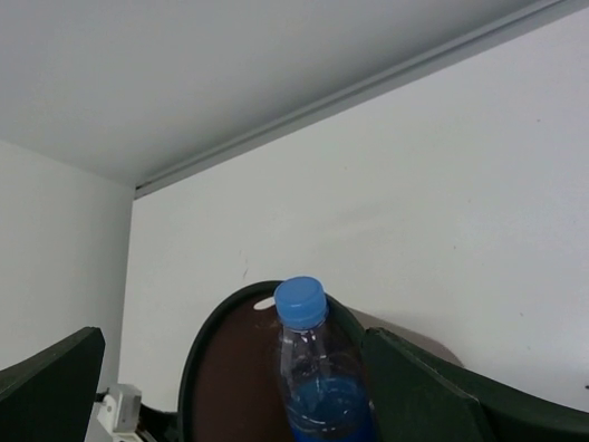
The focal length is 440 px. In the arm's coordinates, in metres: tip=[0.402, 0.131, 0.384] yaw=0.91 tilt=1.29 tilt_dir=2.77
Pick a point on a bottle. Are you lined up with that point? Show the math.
Bottle: at (319, 367)
Going straight down, the gripper lands at: (521, 382)
Offset right in the image ≈ -0.068 m
Offset up in the image ≈ 0.005 m
Image right, in the arm's axes = (cos(yaw), sin(yaw)) = (cos(0.91), sin(0.91)) = (0.614, 0.790)
Image up, in the arm's axes = (-sin(yaw), cos(yaw)) = (-0.790, 0.614)
Move = offset right × image right + offset up × image up = -0.068 × (0.614, 0.790) + 0.005 × (-0.790, 0.614) = (-0.046, -0.051) m
Target = tip + move = (0.402, 0.131) + (-0.046, -0.051) = (0.356, 0.080) m
Distance to move = √((-0.046)² + (-0.051)²) = 0.069 m
Lined up (within 0.02 m)? 0.069 ≥ 0.02, so no
